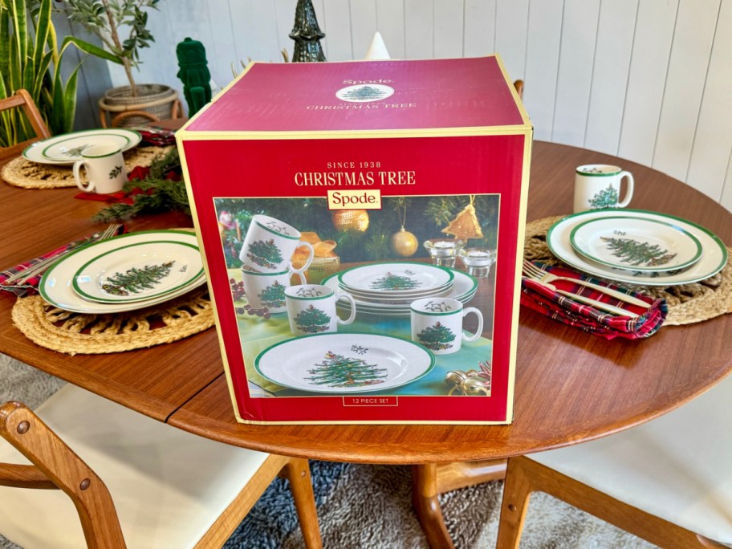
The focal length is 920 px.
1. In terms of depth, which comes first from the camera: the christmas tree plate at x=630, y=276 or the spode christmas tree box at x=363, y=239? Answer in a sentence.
The spode christmas tree box is the nearer one.
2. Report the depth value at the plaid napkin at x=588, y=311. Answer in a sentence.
I'd estimate 1.2 meters.
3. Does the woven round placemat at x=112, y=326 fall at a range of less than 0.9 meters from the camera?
No.
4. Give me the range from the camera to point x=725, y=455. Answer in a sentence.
That's 1.4 meters.
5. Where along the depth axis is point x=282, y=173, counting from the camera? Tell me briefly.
0.9 meters, roughly.
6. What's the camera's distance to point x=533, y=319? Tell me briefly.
1.3 meters.
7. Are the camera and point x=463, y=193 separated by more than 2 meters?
No.
